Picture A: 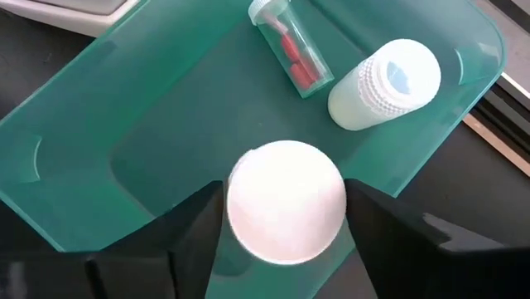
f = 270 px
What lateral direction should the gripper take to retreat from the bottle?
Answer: left
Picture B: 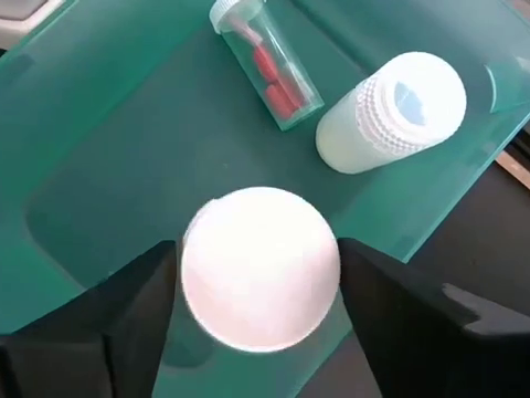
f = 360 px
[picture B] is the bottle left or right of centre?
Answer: right
